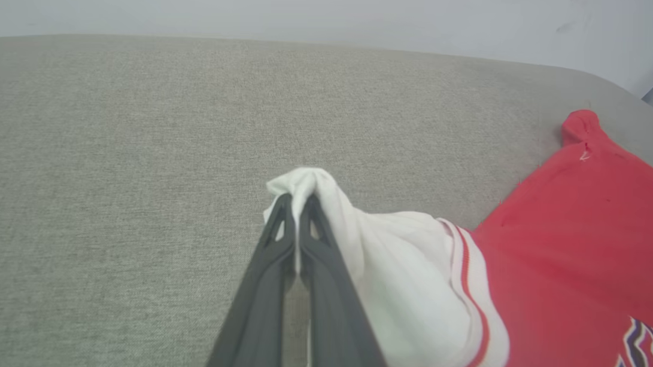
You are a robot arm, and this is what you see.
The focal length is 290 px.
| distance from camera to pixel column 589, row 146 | 30.0 centimetres |
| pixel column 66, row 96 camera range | 23.2 centimetres |
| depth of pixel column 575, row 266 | 18.9 centimetres |
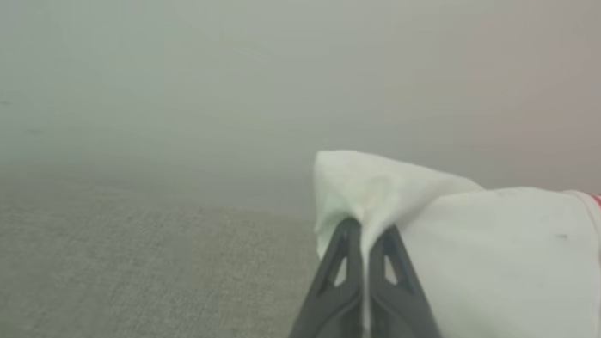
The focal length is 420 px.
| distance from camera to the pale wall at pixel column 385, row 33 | 34.6 centimetres |
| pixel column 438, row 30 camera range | 33.4 centimetres |
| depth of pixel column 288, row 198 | 45.8 centimetres |
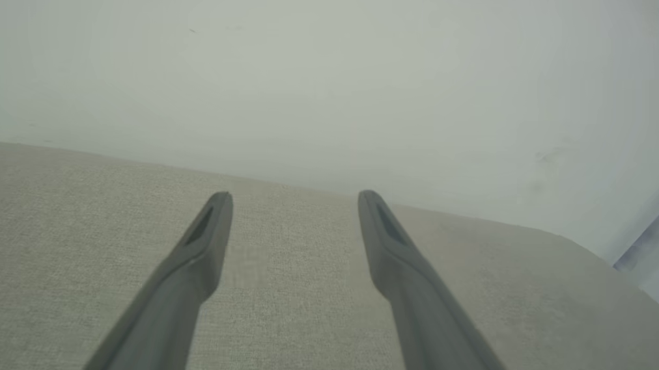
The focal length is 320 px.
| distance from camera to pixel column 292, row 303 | 27.5 centimetres |
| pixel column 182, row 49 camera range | 51.9 centimetres |
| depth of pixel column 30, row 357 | 17.6 centimetres |
